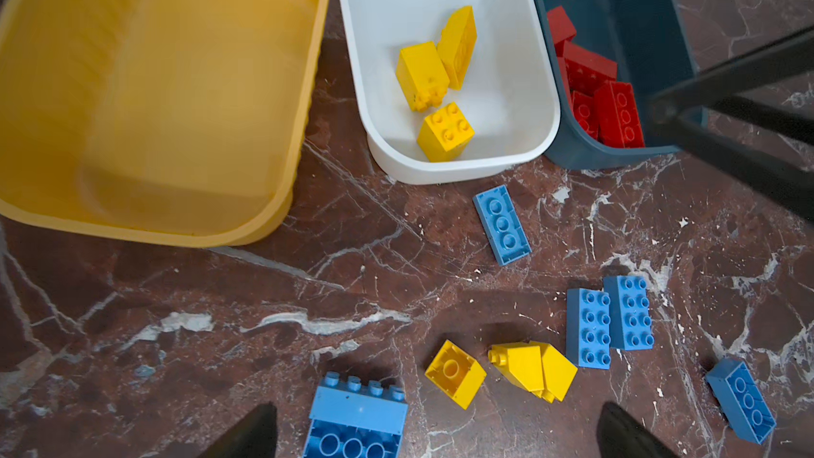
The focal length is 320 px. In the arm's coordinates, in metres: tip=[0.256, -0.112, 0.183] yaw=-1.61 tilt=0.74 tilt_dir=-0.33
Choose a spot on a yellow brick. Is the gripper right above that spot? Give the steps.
Yellow brick: at (420, 68)
Where the gripper would land: (377, 361)
Offset right in the picture: about 0.025 m
Offset up in the picture: about 0.225 m
Picture right, in the arm's axes = (cos(yaw), sin(yaw)) = (cos(-1.61), sin(-1.61)) = (-0.039, -0.999)
Picture up, in the arm's axes = (-sin(yaw), cos(yaw)) = (0.999, -0.039)
Move = offset right * picture right + offset up * picture up = 0.025 * (-0.039, -0.999) + 0.225 * (0.999, -0.039) = (0.224, -0.034) m
New position = tip + move = (0.256, -0.112) + (0.224, -0.034) = (0.480, -0.146) m
Length of the move = sqrt(0.224^2 + (-0.034)^2) = 0.227 m
Lined up (within 0.02 m)? 0.227 >= 0.02, so no
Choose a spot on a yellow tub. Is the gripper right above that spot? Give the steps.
Yellow tub: at (147, 68)
Where the gripper would land: (377, 361)
Offset right in the picture: about -0.184 m
Offset up in the picture: about 0.208 m
Picture right, in the arm's axes = (cos(yaw), sin(yaw)) = (cos(-1.61), sin(-1.61)) = (-0.039, -0.999)
Picture up, in the arm's axes = (-sin(yaw), cos(yaw)) = (0.999, -0.039)
Move = offset right * picture right + offset up * picture up = -0.184 * (-0.039, -0.999) + 0.208 * (0.999, -0.039) = (0.215, 0.176) m
New position = tip + move = (0.256, -0.112) + (0.215, 0.176) = (0.471, 0.064) m
Length of the move = sqrt(0.215^2 + 0.176^2) = 0.278 m
Lined up (within 0.02 m)? 0.278 >= 0.02, so no
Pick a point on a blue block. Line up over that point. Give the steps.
Blue block: at (510, 246)
Where the gripper would land: (377, 361)
Offset right in the picture: about 0.117 m
Offset up in the picture: about 0.090 m
Picture right, in the arm's axes = (cos(yaw), sin(yaw)) = (cos(-1.61), sin(-1.61)) = (-0.039, -0.999)
Picture up, in the arm's axes = (-sin(yaw), cos(yaw)) = (0.999, -0.039)
Move = offset right * picture right + offset up * picture up = 0.117 * (-0.039, -0.999) + 0.090 * (0.999, -0.039) = (0.085, -0.120) m
New position = tip + move = (0.256, -0.112) + (0.085, -0.120) = (0.341, -0.232) m
Length of the move = sqrt(0.085^2 + (-0.120)^2) = 0.147 m
Lined up before the move (within 0.02 m)? 0.147 >= 0.02, so no
